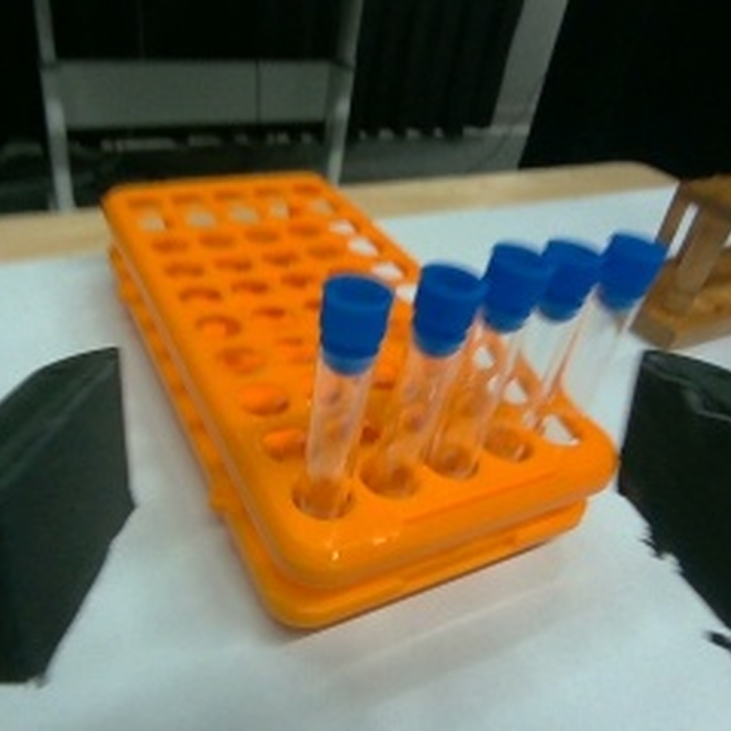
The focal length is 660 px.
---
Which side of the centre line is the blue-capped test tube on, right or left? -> right
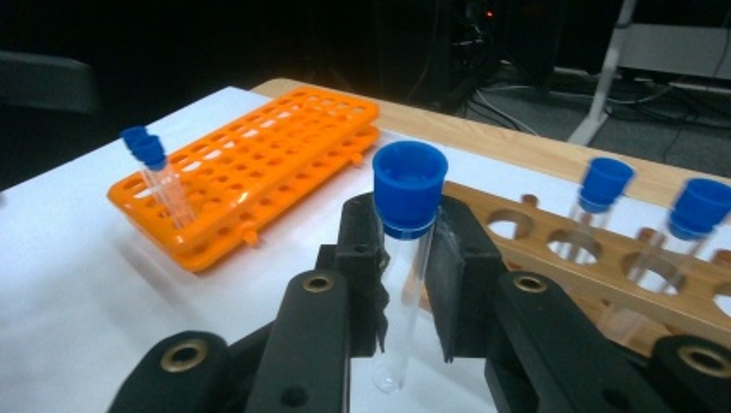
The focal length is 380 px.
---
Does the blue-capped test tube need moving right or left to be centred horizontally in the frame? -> right
